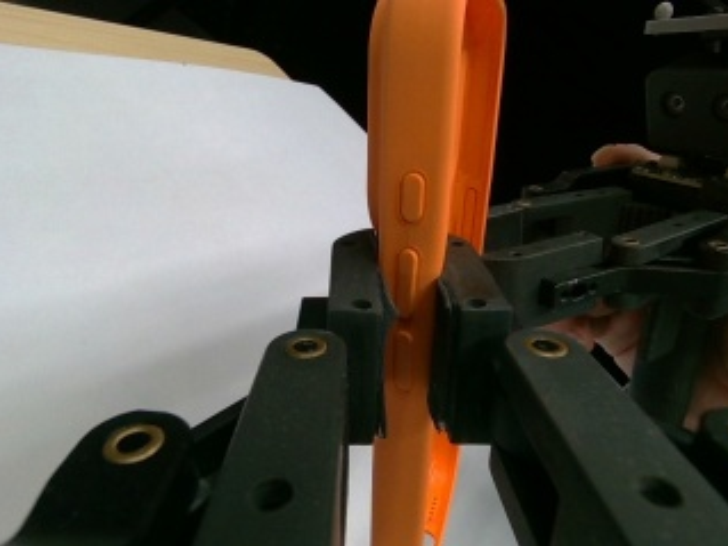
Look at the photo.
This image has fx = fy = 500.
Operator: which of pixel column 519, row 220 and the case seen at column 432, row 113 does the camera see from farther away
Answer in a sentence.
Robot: Between pixel column 519, row 220 and the case seen at column 432, row 113, the greater distance from the camera belongs to pixel column 519, row 220.
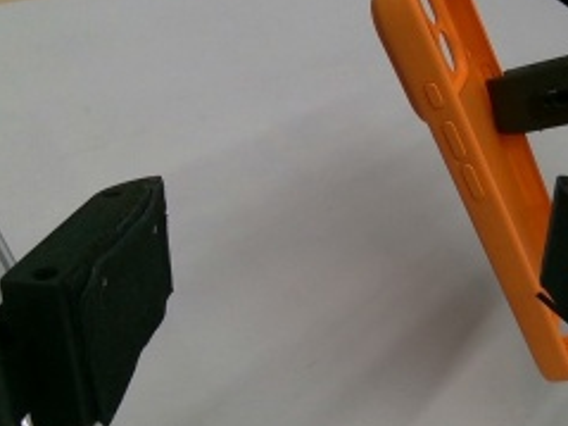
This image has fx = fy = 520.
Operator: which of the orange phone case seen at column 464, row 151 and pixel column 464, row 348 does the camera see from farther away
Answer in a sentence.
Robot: Between the orange phone case seen at column 464, row 151 and pixel column 464, row 348, the greater distance from the camera belongs to pixel column 464, row 348.
